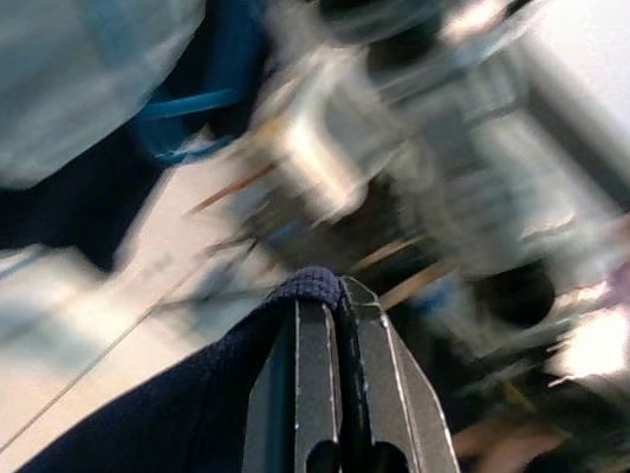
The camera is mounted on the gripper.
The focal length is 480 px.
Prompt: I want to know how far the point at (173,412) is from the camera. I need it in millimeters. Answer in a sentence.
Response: The picture puts the point at (173,412) at a depth of 102 millimeters.

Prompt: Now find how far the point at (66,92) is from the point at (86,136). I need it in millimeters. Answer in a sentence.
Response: The vector from the point at (86,136) to the point at (66,92) has a length of 49 millimeters.

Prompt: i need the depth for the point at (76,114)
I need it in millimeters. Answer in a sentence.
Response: Measured from the camera, the point at (76,114) is 474 millimeters away.

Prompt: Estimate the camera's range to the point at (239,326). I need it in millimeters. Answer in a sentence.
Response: The depth of the point at (239,326) is 106 millimeters.

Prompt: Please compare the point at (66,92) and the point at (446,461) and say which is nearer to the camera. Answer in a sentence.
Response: In the depth comparison of the point at (66,92) and the point at (446,461), the closer one is the point at (446,461).

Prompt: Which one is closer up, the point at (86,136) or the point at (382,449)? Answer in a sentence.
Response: In the depth comparison of the point at (86,136) and the point at (382,449), the closer one is the point at (382,449).

